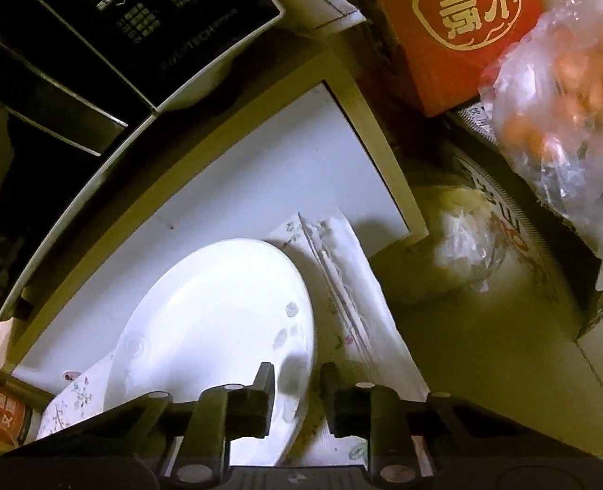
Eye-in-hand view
<question>Give me the depth of the surface at (62, 354).
(a) 11.8 inches
(b) 21.7 inches</question>
<answer>(a)</answer>
<question>Relative to the camera, is the surface at (567, 213) nearer than the surface at (380, 433)?
(a) Yes
(b) No</question>
<answer>(b)</answer>
<question>What's the depth to the surface at (403, 45)?
(a) 7.2 inches
(b) 11.7 inches
(c) 4.5 inches
(d) 18.9 inches</question>
<answer>(b)</answer>
<question>Work out how far the surface at (142, 242) is from the surface at (62, 354).
(a) 3.6 inches
(b) 15.1 inches
(c) 7.4 inches
(d) 30.6 inches</question>
<answer>(c)</answer>
<question>Need the closer of the surface at (142, 242) and the surface at (502, 211) to the camera.
(a) the surface at (502, 211)
(b) the surface at (142, 242)</question>
<answer>(b)</answer>
